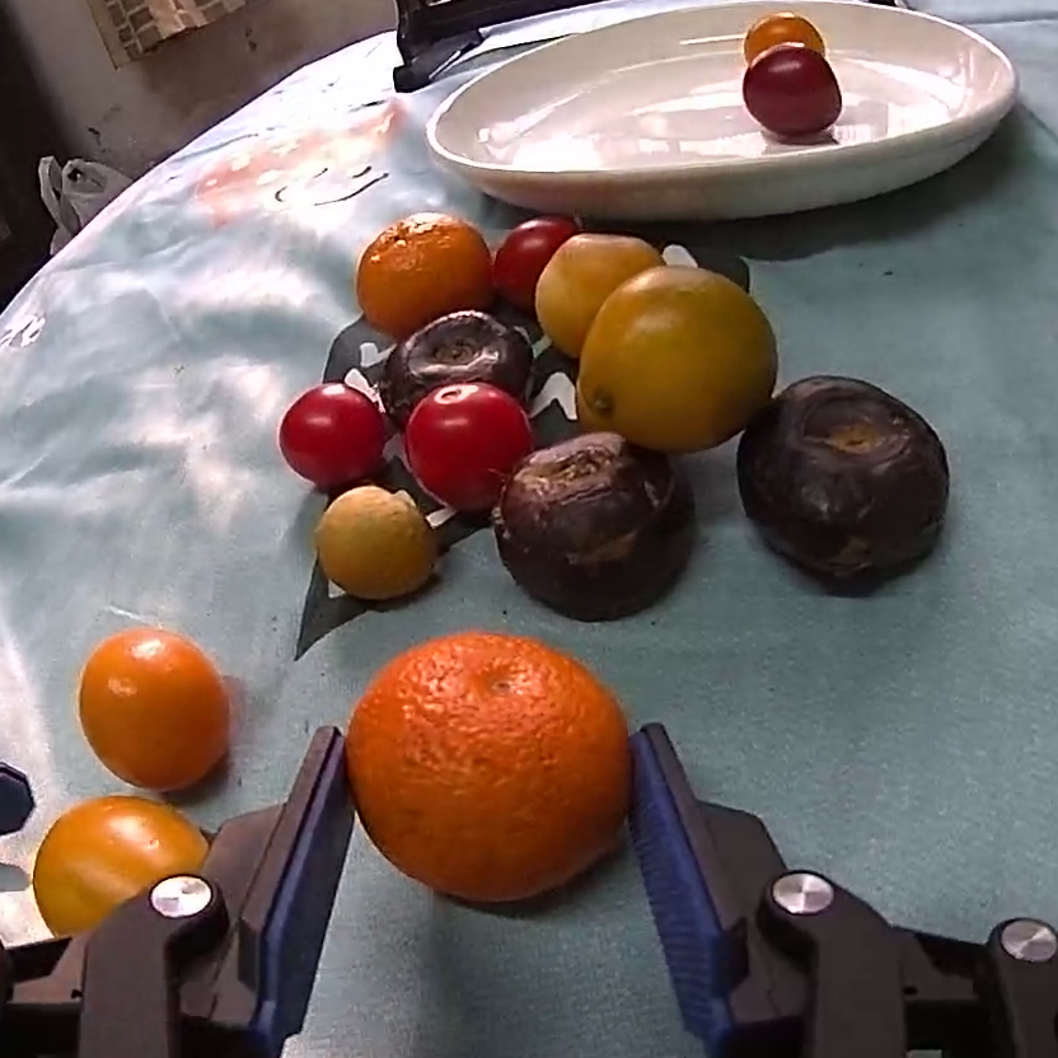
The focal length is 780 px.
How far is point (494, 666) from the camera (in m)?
0.121
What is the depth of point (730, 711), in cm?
13.6
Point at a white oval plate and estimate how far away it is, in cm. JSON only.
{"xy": [630, 117], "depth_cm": 32.4}
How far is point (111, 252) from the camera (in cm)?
45.7
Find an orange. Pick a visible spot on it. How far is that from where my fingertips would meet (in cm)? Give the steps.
Where the fingertips would meet: at (503, 765), depth ≈ 12.9 cm
Orange: at (488, 761), depth ≈ 10.9 cm
Ahead = object depth − fingertip depth = 10.9 − 12.9 = -2.0 cm
Right of the fingertips ≈ -0.2 cm
Down from the fingertips ≈ -0.6 cm
Distance = √(ahead² + right² + down²) = √((-2.0)² + (-0.2)² + (-0.6)²) = 2.1 cm
